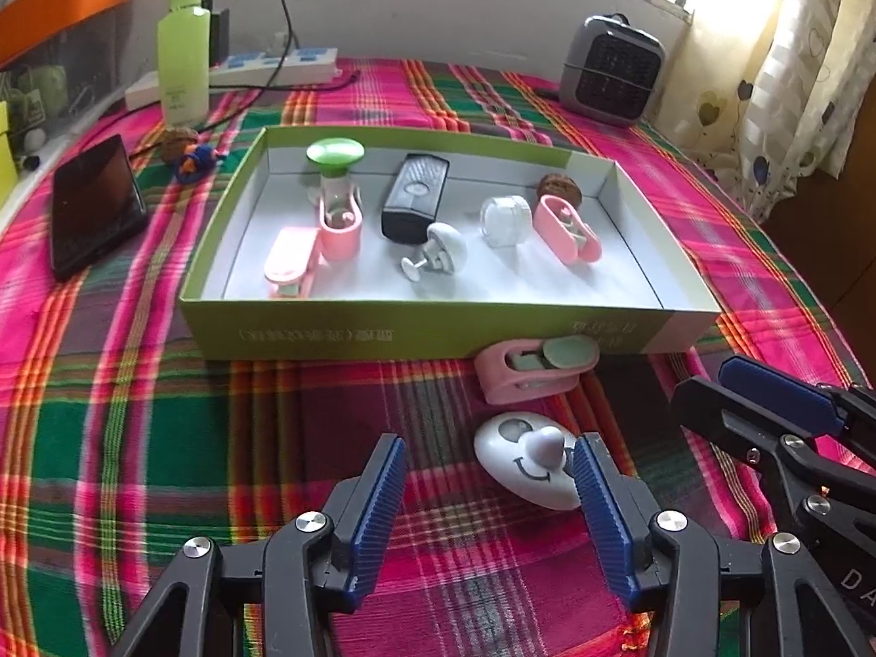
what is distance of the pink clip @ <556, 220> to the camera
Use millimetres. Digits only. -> 225
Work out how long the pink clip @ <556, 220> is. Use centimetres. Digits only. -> 4.7
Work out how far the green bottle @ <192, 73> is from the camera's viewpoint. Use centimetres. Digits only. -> 21.1
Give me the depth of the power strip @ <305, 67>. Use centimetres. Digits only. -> 31.7
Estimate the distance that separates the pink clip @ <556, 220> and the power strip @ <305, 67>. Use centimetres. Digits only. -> 32.7
